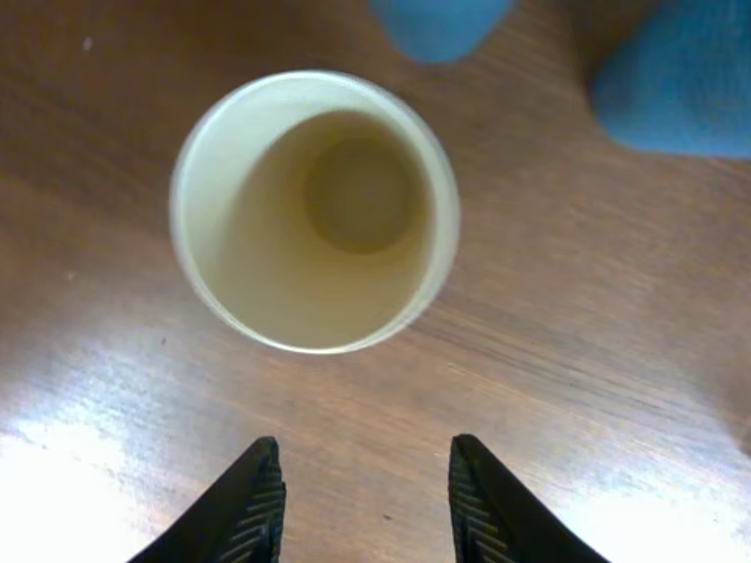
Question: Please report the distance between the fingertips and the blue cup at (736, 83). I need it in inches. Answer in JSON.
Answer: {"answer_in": 6.0}

